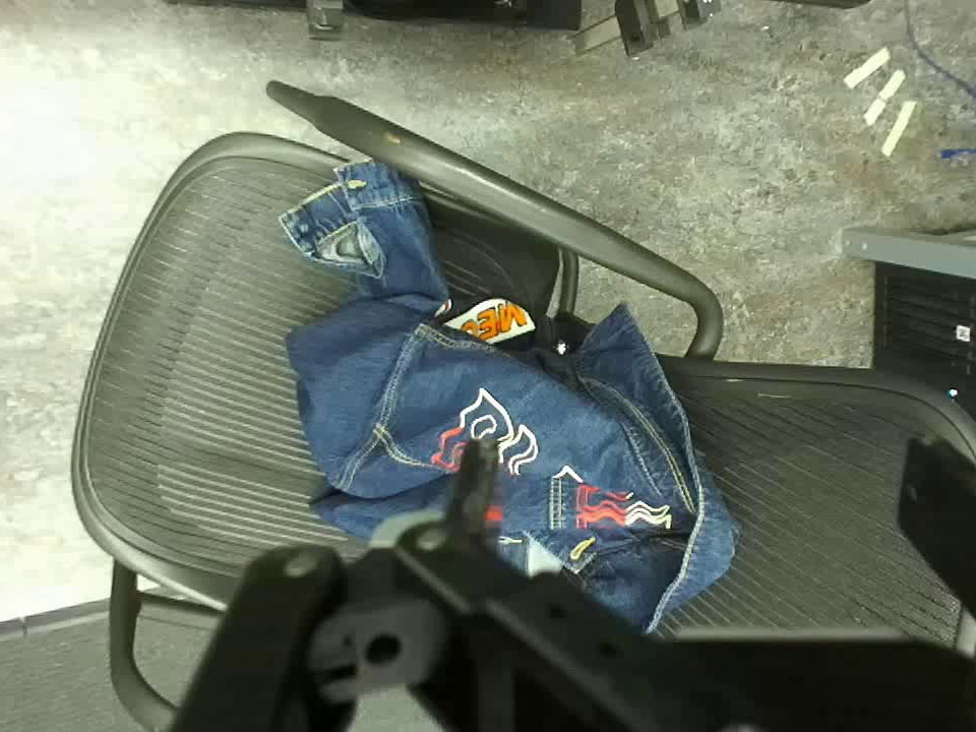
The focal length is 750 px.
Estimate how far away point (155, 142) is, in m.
1.094
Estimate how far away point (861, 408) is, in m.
0.544
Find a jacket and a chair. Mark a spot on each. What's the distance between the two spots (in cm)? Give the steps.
Jacket: pixel (531, 407), depth ≈ 61.6 cm
Chair: pixel (815, 469), depth ≈ 56.7 cm
Difference across the image ≈ 22.3 cm
Depth difference = 61.6 - 56.7 = 4.9 cm
Total distance = sqrt(difference across the image^2 + depth difference^2) = sqrt(22.3^2 + 4.9^2) = 22.8 cm
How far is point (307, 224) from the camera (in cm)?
74.5
